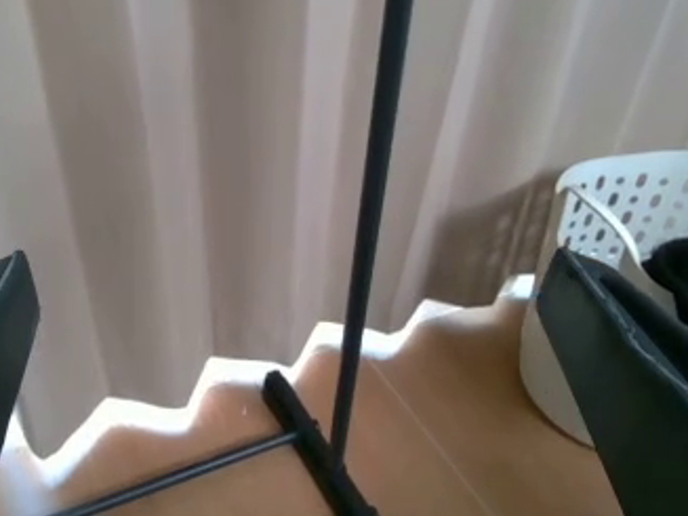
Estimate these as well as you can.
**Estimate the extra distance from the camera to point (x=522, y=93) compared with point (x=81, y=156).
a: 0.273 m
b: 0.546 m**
a: 0.273 m

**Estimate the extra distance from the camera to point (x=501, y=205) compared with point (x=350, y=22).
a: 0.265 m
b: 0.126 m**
a: 0.265 m

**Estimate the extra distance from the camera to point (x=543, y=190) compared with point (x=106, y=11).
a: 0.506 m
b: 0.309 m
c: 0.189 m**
a: 0.506 m

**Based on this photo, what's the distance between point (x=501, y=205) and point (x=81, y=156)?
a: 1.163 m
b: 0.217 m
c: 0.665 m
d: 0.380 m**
c: 0.665 m

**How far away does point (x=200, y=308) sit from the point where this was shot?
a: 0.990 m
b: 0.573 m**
a: 0.990 m

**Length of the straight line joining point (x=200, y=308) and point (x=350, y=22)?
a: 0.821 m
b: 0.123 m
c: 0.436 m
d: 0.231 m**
c: 0.436 m

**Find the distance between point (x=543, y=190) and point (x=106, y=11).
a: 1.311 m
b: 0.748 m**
b: 0.748 m

